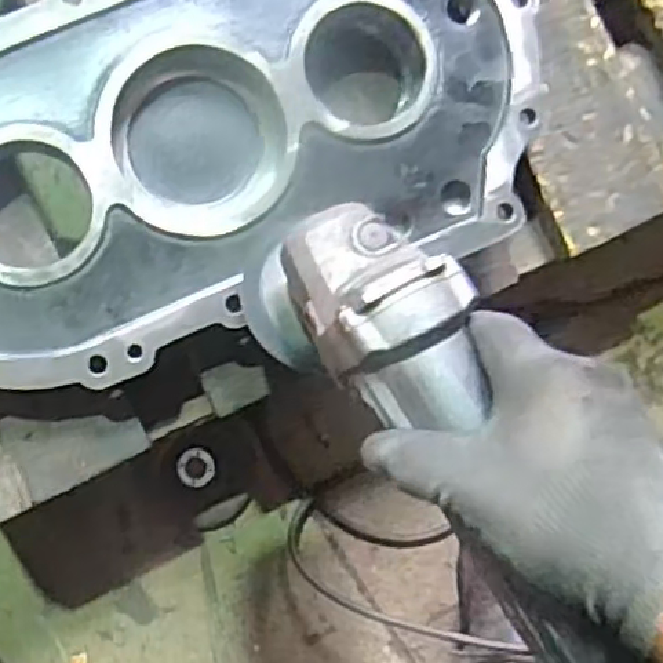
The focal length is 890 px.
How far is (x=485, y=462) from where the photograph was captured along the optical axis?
369mm

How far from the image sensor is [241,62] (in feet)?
1.657

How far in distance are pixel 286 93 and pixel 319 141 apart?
3.3 centimetres

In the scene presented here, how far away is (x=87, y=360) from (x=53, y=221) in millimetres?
186

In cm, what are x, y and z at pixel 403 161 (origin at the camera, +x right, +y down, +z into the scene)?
(3.8, -9.8, 53.1)

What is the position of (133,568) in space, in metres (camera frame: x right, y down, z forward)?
(-0.151, 0.179, 0.653)

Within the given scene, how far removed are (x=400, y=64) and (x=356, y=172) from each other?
0.086 meters

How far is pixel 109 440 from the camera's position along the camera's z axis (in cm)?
51.2

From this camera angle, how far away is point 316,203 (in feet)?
1.701

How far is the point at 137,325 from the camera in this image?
0.484m

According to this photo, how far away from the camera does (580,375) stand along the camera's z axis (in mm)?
375

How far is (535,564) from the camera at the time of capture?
1.172 feet

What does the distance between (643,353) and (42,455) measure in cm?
51.7

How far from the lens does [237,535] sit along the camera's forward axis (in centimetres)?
67.7

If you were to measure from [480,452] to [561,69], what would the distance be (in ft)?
1.097

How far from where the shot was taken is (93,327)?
0.482m

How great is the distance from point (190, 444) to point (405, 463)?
0.306m

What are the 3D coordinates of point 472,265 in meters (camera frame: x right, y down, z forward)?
(0.087, -0.043, 0.603)
